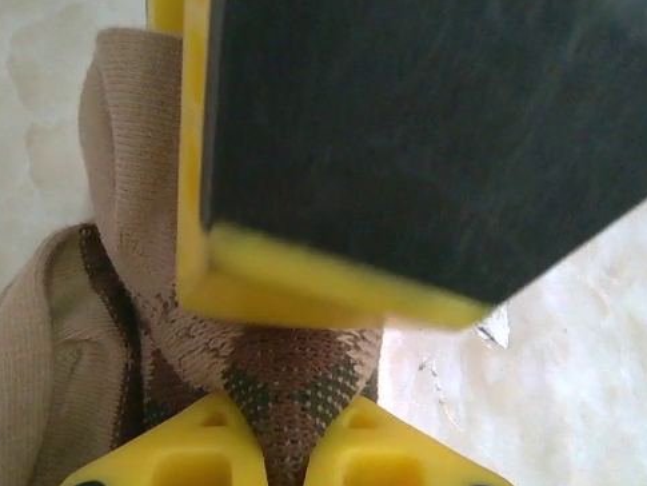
depth from camera for pixel column 598, row 415
(in cm) About 16.8 cm.
Is pixel column 474, row 56 nearer to the camera than pixel column 122, row 90, or the other way round? Pixel column 474, row 56 is closer to the camera.
Please identify which of pixel column 275, row 362 and pixel column 642, row 467 is nearest the camera. Pixel column 275, row 362 is the nearer one.
Give the 3D distance separating pixel column 122, row 90 and pixel column 402, row 403. (in cm) approx 10.8 cm
